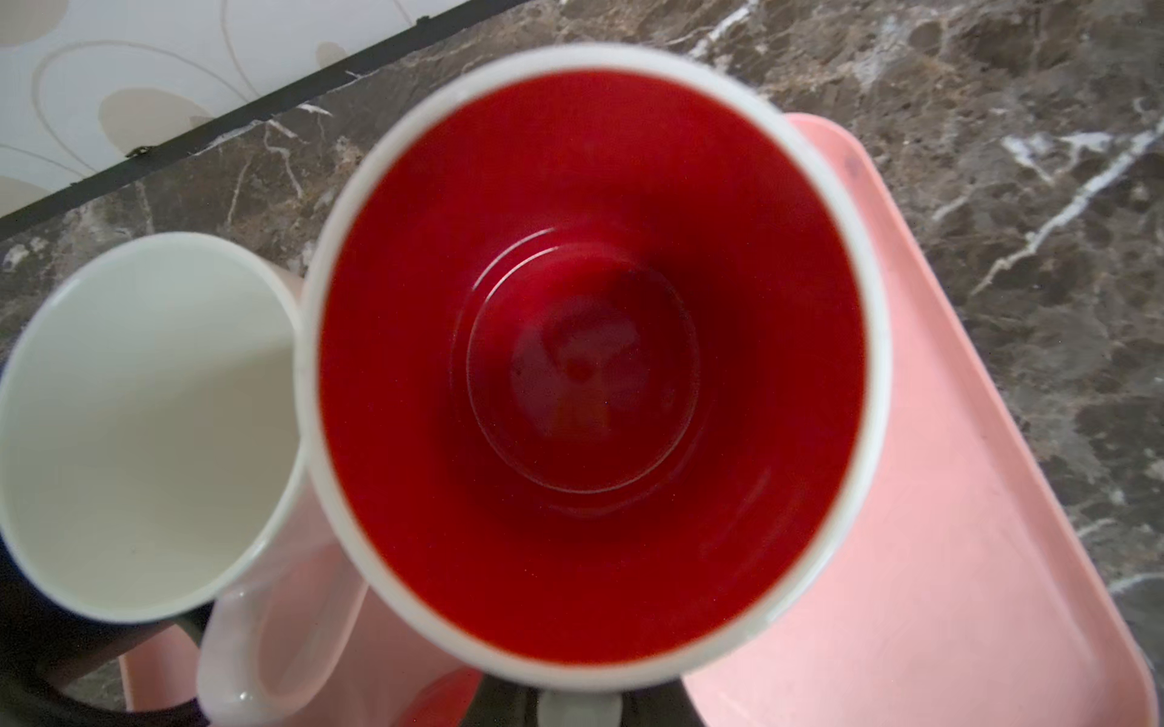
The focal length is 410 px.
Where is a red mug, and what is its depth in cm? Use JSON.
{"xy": [592, 352], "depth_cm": 13.3}
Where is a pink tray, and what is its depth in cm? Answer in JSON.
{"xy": [955, 622], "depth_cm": 16.0}
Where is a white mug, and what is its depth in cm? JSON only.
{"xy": [159, 506], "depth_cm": 11.2}
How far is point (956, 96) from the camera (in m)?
0.192
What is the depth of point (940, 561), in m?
0.163
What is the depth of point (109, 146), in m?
0.246
